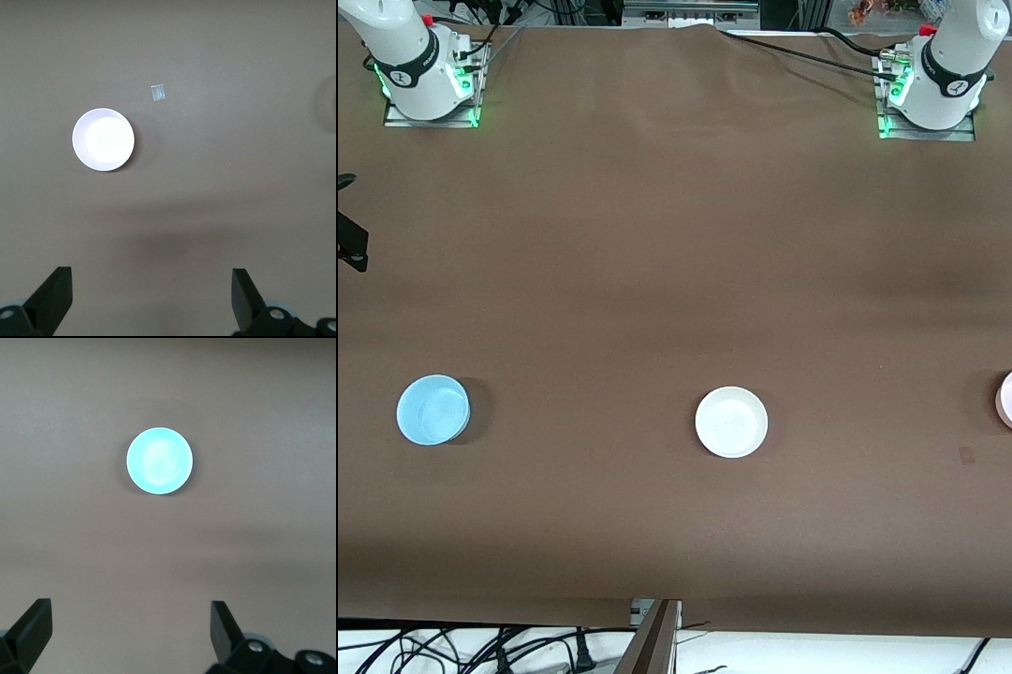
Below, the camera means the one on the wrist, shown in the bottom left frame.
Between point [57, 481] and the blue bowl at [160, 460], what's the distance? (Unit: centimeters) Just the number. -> 21.3
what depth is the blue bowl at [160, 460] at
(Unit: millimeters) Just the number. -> 533
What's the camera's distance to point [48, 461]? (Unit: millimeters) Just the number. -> 533
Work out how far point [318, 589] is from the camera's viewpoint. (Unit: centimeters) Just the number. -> 58.9
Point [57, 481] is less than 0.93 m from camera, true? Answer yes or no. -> Yes
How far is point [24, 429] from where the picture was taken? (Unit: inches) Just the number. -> 20.6
